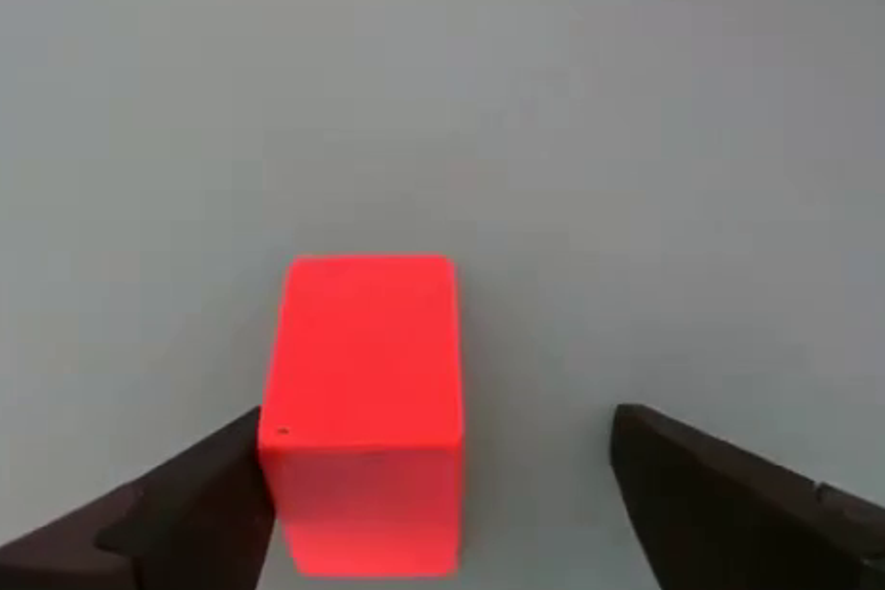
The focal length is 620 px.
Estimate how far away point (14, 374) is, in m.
0.120
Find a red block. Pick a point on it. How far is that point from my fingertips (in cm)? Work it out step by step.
Where the fingertips would meet: at (448, 427), depth ≈ 10.9 cm
Red block: at (368, 389), depth ≈ 8.6 cm
Ahead = object depth - fingertip depth = 8.6 - 10.9 = -2.3 cm
Right of the fingertips ≈ -1.3 cm
Down from the fingertips ≈ -0.9 cm
Total distance = √(ahead² + right² + down²) = √((-2.3)² + (-1.3)² + (-0.9)²) = 2.8 cm
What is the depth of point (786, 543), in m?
0.065
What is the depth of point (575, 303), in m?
0.107
